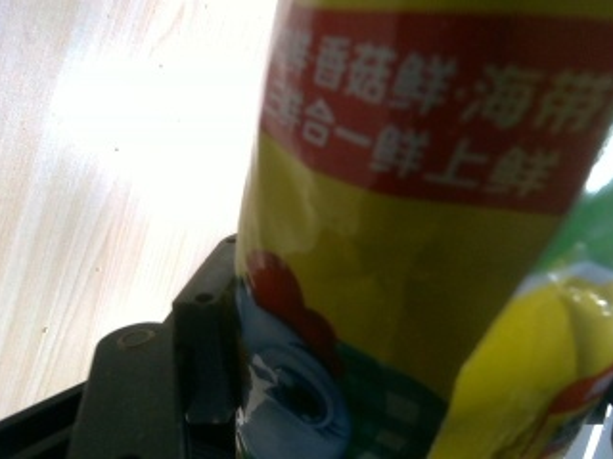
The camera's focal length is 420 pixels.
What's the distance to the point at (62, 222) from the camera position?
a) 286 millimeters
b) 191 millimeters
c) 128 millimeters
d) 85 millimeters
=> b) 191 millimeters
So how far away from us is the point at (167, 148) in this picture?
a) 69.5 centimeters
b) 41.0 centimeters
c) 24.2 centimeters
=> c) 24.2 centimeters
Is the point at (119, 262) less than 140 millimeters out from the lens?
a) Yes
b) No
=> b) No
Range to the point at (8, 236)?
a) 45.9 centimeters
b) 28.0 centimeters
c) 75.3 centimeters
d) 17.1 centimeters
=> d) 17.1 centimeters
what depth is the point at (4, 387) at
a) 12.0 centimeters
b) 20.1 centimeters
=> b) 20.1 centimeters
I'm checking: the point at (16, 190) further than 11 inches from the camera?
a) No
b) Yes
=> a) No
